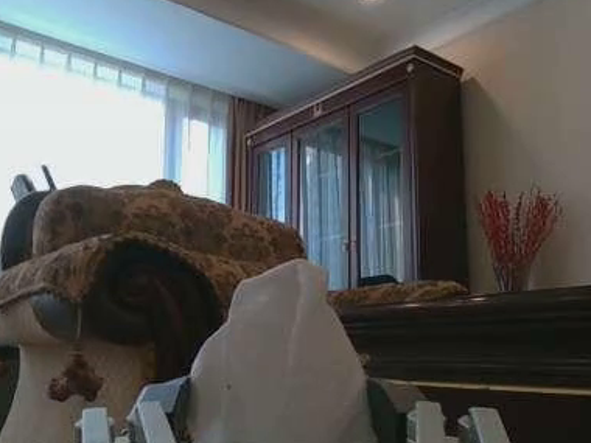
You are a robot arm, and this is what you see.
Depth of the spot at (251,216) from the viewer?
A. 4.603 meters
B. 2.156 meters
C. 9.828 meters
B

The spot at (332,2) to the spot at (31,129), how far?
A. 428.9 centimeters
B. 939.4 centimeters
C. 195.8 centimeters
C

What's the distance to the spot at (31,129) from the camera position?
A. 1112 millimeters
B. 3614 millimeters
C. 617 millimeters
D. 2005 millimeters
B

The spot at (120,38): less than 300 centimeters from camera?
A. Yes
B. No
B

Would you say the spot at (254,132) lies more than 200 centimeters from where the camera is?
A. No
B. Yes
B

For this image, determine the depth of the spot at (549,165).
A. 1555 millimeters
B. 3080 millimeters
B

